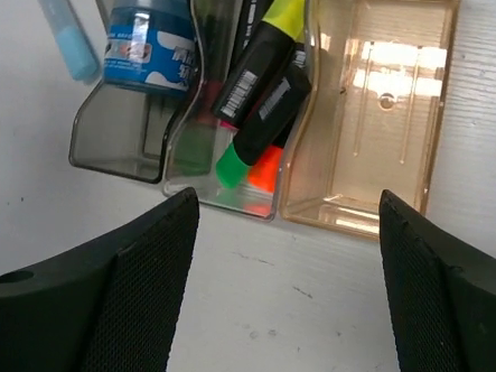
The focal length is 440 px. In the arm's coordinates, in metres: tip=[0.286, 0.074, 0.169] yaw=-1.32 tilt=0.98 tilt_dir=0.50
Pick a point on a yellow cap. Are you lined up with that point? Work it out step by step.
Yellow cap: at (284, 14)
Where the gripper would land if lowered straight down: (376, 185)
Error right in the picture ≈ -0.058 m
Error up in the picture ≈ 0.116 m
Picture right, in the arm's axes = (cos(yaw), sin(yaw)) = (cos(-1.32), sin(-1.32)) = (0.248, -0.969)
Picture up, in the arm's axes = (-sin(yaw), cos(yaw)) = (0.969, 0.248)
Move = error right × picture right + error up × picture up = -0.058 × (0.248, -0.969) + 0.116 × (0.969, 0.248) = (0.098, 0.085) m
Target = tip + move = (0.286, 0.074) + (0.098, 0.085) = (0.384, 0.159) m
Length of the move = √(0.098² + 0.085²) = 0.130 m
Lined up (within 0.02 m)? 0.130 ≥ 0.02, so no
